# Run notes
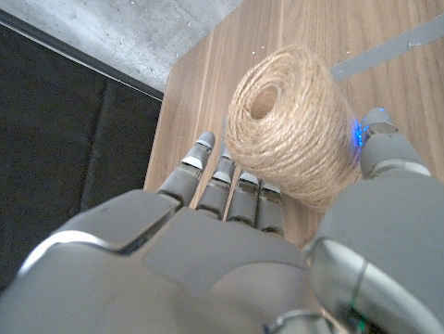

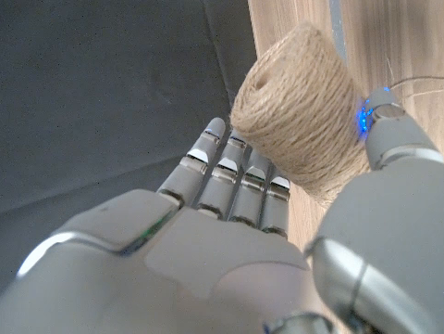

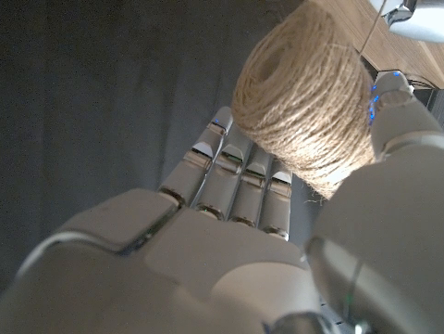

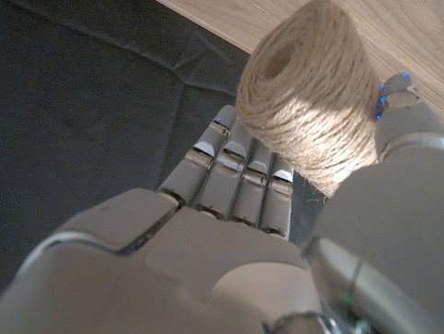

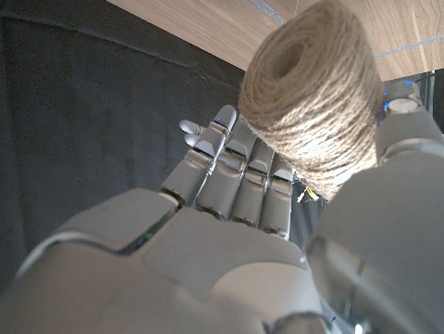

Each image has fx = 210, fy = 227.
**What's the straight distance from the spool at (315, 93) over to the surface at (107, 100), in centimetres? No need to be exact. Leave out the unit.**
57

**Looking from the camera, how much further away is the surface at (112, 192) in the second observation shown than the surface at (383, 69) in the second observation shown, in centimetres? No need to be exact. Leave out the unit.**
24

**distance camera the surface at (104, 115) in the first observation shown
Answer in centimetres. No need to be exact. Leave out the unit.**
48

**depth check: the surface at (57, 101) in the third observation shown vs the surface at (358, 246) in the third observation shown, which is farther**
surface at (57, 101) in the third observation shown

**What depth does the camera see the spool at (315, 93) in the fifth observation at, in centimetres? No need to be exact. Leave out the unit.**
8

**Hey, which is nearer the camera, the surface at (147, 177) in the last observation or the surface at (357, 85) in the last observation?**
surface at (357, 85) in the last observation

